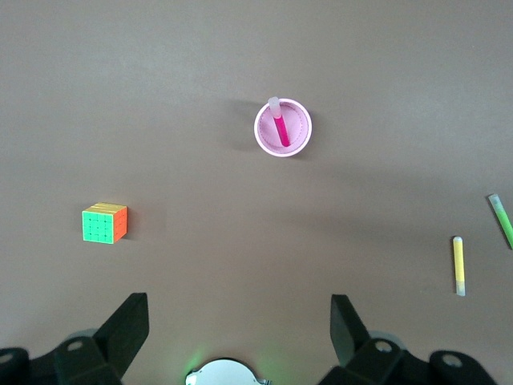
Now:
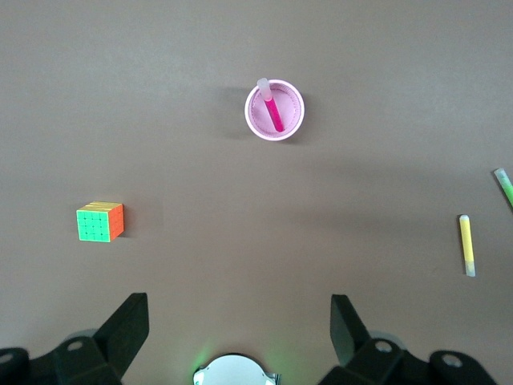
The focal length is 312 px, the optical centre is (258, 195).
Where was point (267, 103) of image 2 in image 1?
[276, 120]
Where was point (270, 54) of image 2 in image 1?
[281, 71]
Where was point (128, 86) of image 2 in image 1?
[140, 93]
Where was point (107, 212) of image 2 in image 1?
[112, 214]
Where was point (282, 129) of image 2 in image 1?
[288, 144]
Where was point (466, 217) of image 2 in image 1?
[460, 239]
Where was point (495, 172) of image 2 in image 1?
[490, 197]
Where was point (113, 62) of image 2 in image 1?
[127, 69]
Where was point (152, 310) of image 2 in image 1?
[150, 311]
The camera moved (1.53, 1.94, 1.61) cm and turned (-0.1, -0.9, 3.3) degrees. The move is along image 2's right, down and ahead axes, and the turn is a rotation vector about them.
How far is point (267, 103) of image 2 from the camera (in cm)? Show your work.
Same point in image 1: (276, 120)
Lens distortion: small
With the camera's turn undone = (276, 120) rotated by (0.1, 0.9, -3.3) degrees = (277, 118)
Shift in y = 118 − 103 = 15 px
Pixels from centre = 118 − 195 = -77 px
Depth = (focal length × move down − pixels from centre × move ahead) / shift = (312 × 1.94 − (-77) × 1.61) / 15 = (605.28 − (-123.97)) / 15 = 729.25 / 15 = 48.6 cm
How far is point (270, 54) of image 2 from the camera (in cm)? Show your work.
Same point in image 1: (281, 71)
Lens distortion: small
With the camera's turn undone = (281, 71) rotated by (0.1, 0.9, -3.3) degrees = (279, 69)
Shift in y = 69 − 54 = 15 px
Pixels from centre = 69 − 195 = -126 px
Depth = (focal length × move down − pixels from centre × move ahead) / shift = (312 × 1.94 − (-126) × 1.61) / 15 = (605.28 − (-202.86)) / 15 = 808.14 / 15 = 53.9 cm
